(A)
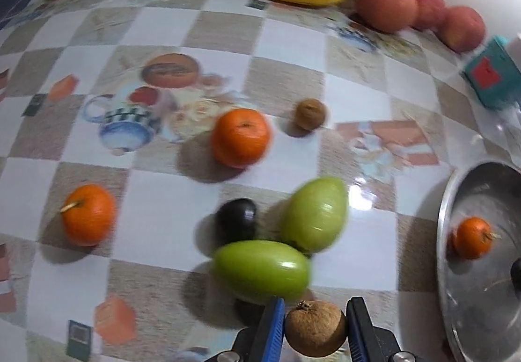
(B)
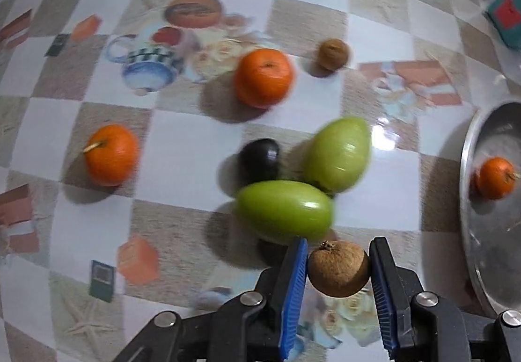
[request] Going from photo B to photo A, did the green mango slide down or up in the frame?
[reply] Down.
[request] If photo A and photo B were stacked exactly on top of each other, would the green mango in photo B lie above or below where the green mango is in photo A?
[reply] Above.
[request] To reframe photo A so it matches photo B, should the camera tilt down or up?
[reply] Down.
